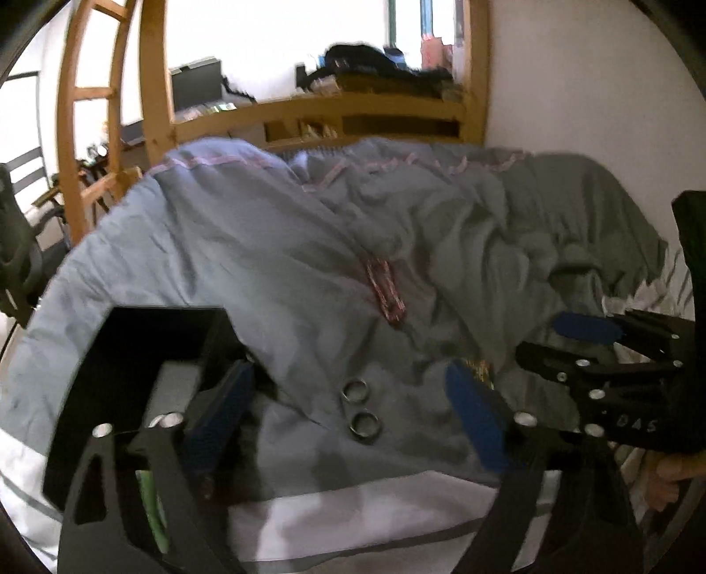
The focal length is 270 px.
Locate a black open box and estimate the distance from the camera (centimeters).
column 133, row 336, 17.4 cm
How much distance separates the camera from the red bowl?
There isn't a red bowl in this view.
